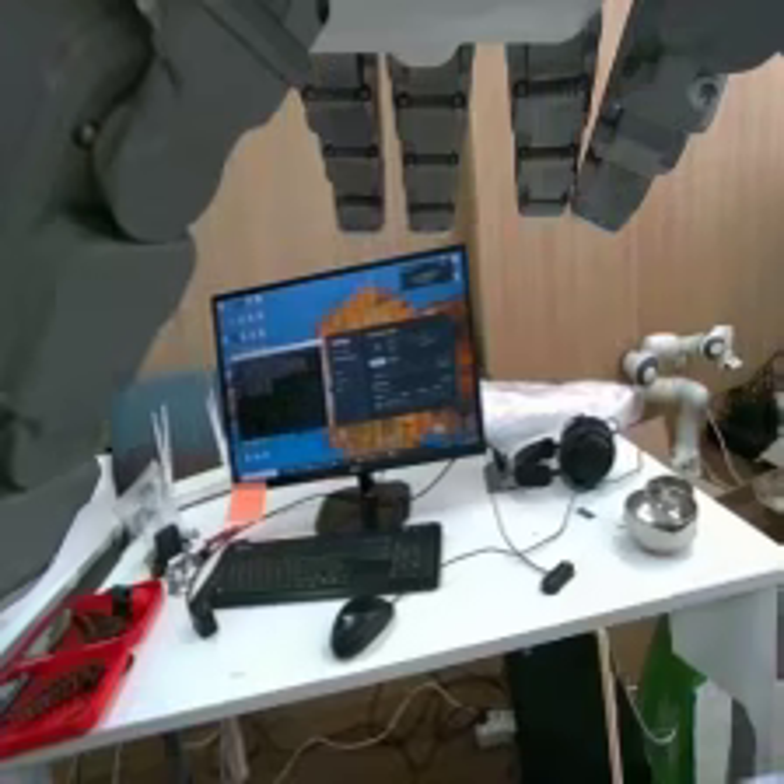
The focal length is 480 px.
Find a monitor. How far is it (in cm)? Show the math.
Position in the image: (369, 369)
Edge pixels: (221, 395), (478, 358)
Apparent size = sqrt((478 - 221)^2 + (395 - 358)^2) = 260 px
Real size ≈ 54.7 cm
Depth = focal length * real size / apparent size = 480 * 54.7 / 260 = 101.0 cm
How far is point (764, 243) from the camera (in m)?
2.637
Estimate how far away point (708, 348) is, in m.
2.439
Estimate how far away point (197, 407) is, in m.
2.579
